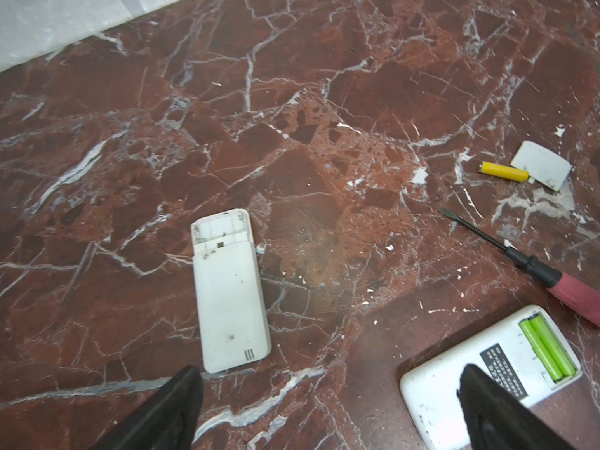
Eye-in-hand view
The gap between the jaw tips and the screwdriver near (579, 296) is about 23 cm.
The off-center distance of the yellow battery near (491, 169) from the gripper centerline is 16 cm right.
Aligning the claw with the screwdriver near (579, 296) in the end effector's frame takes 20 cm right and 5 cm down.
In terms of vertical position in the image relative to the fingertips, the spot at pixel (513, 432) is further down.
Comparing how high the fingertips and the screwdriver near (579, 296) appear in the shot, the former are lower.
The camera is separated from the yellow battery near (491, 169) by 26 cm.
